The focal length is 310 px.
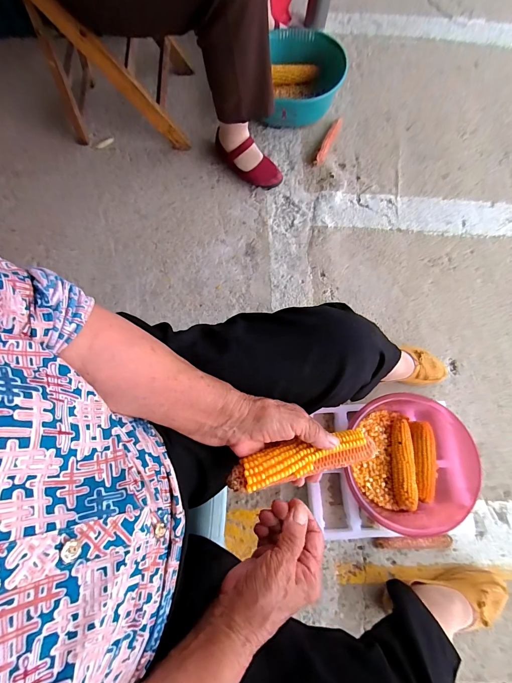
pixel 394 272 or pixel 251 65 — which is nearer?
pixel 251 65

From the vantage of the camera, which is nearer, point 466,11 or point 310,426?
point 310,426

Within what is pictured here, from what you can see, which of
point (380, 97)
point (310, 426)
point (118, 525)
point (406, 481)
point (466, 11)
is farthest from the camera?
point (466, 11)

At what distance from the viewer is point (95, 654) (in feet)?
0.62

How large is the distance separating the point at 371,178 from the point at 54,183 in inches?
38.46

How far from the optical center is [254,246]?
87.2 cm

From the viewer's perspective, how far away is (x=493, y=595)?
1.917ft

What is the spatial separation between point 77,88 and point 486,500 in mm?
1634

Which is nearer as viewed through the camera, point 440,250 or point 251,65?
point 251,65

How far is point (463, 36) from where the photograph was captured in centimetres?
117.7

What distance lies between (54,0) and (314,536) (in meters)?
1.05

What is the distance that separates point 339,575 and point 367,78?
1523 mm

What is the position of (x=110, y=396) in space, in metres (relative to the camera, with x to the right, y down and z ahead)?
(-0.131, 0.050, 0.276)

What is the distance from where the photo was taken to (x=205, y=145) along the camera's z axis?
973 millimetres

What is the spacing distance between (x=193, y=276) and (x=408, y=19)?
1357 mm

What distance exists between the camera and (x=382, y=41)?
117.6cm

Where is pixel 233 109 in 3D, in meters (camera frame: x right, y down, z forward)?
(-0.058, -0.590, 0.780)

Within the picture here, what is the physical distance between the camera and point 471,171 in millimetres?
957

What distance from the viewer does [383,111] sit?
102.6 centimetres

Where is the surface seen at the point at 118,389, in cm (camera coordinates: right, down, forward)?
(-12.3, 4.3, 27.4)

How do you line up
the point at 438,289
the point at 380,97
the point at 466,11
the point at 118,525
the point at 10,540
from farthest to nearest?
the point at 466,11, the point at 380,97, the point at 438,289, the point at 118,525, the point at 10,540

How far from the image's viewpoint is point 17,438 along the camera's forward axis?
0.585ft

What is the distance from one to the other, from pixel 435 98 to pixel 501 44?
45.3 centimetres
